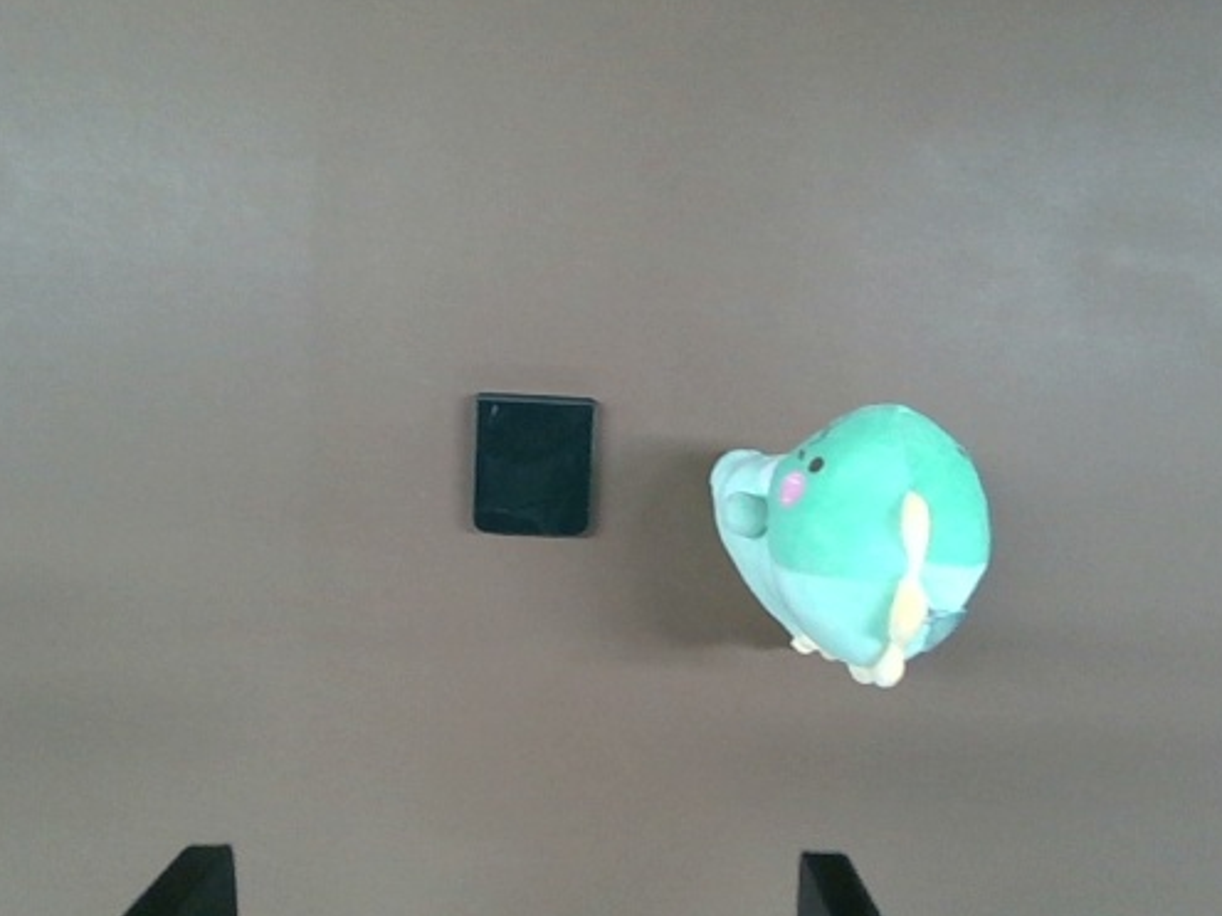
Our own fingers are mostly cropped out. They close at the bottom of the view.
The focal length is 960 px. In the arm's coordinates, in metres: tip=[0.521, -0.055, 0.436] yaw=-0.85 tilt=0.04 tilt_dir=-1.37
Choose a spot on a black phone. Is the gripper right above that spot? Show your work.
Black phone: pixel (536, 438)
Spot straight below the gripper: (541, 528)
Offset right in the image ≈ -0.002 m
Offset up in the image ≈ 0.057 m
Image right, in the arm's axes = (cos(yaw), sin(yaw)) = (cos(-0.85), sin(-0.85)) = (0.660, -0.751)
Image up, in the arm's axes = (-sin(yaw), cos(yaw)) = (0.751, 0.660)
Move = offset right × image right + offset up × image up = -0.002 × (0.660, -0.751) + 0.057 × (0.751, 0.660) = (0.041, 0.039) m
New position = tip + move = (0.521, -0.055) + (0.041, 0.039) = (0.562, -0.016) m
Length of the move = √(0.041² + 0.039²) = 0.057 m
Lined up (within 0.02 m)? 0.057 ≥ 0.02, so no
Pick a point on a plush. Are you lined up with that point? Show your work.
Plush: pixel (855, 534)
Spot straight below the gripper: (541, 528)
Offset right in the image ≈ 0.142 m
Offset up in the image ≈ 0.019 m
Image right, in the arm's axes = (cos(yaw), sin(yaw)) = (cos(-0.85), sin(-0.85)) = (0.660, -0.751)
Image up, in the arm's axes = (-sin(yaw), cos(yaw)) = (0.751, 0.660)
Move = offset right × image right + offset up × image up = 0.142 × (0.660, -0.751) + 0.019 × (0.751, 0.660) = (0.108, -0.094) m
New position = tip + move = (0.521, -0.055) + (0.108, -0.094) = (0.629, -0.149) m
Length of the move = √(0.108² + (-0.094)²) = 0.143 m
Lined up (within 0.02 m)? 0.143 ≥ 0.02, so no
